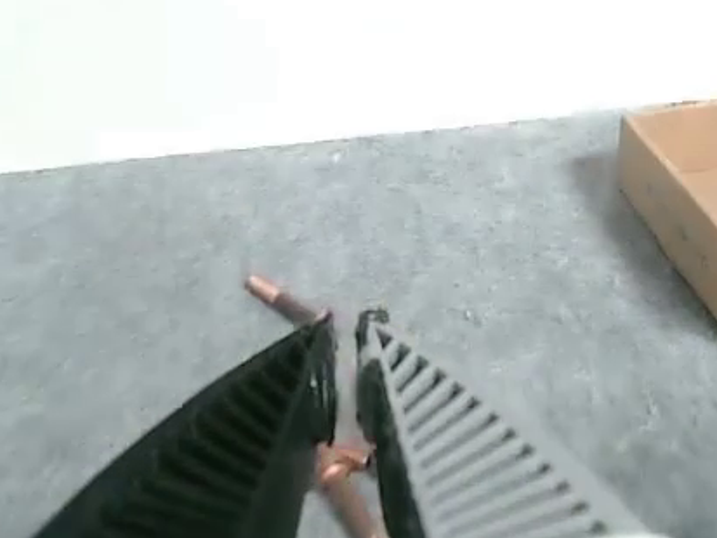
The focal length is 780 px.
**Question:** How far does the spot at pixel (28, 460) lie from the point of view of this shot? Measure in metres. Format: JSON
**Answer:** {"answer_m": 0.387}

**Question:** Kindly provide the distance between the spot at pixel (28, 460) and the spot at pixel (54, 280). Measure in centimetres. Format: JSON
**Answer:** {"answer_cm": 14.2}

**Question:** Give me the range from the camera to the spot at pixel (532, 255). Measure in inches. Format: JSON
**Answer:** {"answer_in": 17.9}

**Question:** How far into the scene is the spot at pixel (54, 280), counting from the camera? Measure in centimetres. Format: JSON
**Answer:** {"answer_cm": 49.6}

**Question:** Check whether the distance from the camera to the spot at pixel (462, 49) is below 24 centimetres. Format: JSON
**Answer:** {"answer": false}

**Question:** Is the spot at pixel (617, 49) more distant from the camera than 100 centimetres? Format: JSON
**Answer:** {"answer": false}

